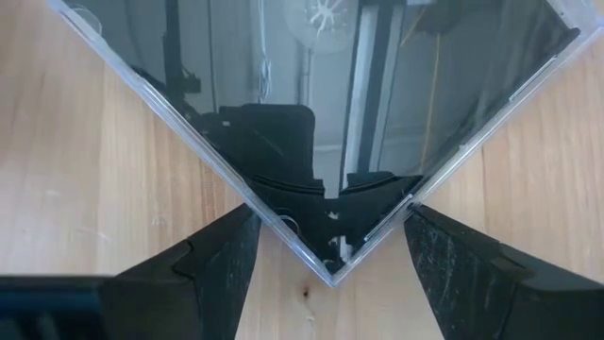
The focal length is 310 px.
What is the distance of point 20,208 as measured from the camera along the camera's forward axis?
0.107 metres

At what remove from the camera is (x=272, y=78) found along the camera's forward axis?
0.344 feet

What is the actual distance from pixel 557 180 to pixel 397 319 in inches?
2.94

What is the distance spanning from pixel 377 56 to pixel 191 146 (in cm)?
7.1

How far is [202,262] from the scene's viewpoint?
0.215ft

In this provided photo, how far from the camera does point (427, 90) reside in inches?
4.13

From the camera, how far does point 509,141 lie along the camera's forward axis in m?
0.106

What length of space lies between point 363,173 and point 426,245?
1.15 inches

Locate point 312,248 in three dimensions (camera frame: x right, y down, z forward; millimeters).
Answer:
(3, 26, 101)

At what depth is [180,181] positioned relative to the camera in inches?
4.21

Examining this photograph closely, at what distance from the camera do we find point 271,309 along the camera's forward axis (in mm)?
102

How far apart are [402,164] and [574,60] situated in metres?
0.074

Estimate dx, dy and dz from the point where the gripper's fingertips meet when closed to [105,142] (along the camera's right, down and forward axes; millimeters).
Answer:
(-82, -29, 1)

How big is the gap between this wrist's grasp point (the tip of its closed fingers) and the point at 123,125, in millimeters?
83

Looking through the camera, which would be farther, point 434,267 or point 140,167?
point 140,167

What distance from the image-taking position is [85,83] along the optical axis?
11.3 centimetres

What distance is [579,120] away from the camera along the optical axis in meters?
0.109

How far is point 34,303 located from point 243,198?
71 mm

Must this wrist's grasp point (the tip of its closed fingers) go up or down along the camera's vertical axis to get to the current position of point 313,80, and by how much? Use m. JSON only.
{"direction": "up", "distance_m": 0.049}

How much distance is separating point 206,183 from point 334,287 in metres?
0.056

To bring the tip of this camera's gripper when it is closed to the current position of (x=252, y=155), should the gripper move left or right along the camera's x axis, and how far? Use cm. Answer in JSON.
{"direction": "left", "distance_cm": 2.7}

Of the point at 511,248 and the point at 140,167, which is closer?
the point at 511,248

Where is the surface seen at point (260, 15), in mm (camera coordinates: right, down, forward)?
(-15, -54, 107)

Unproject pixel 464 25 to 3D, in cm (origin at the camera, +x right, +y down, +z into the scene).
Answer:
(5.7, -5.1, 10.6)

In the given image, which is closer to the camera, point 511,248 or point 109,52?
point 511,248
